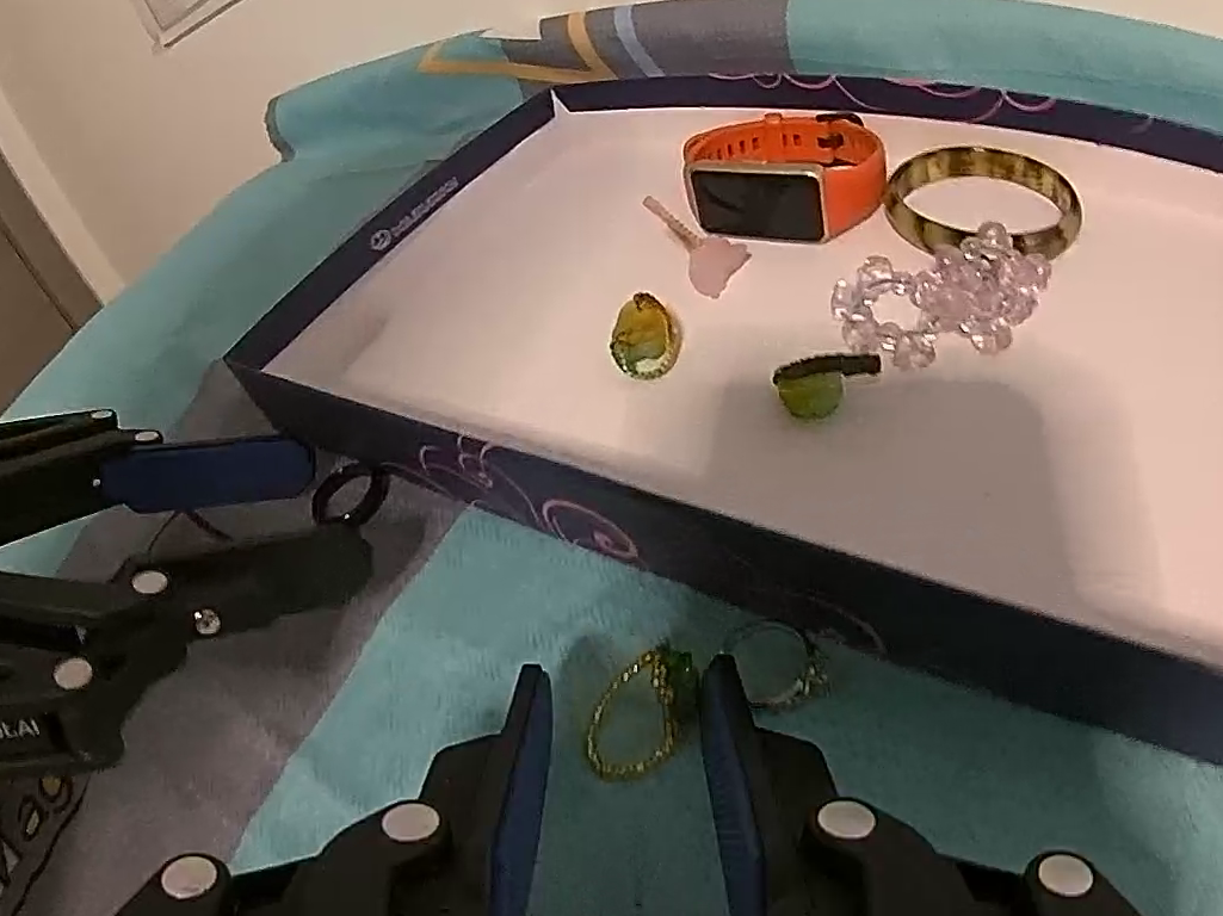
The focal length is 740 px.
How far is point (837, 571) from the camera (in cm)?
10.9
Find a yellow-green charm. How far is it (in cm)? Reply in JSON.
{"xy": [647, 339], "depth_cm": 18.4}
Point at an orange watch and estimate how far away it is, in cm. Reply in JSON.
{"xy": [772, 178], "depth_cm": 19.2}
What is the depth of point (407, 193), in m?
0.246
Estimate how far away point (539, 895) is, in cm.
11.4
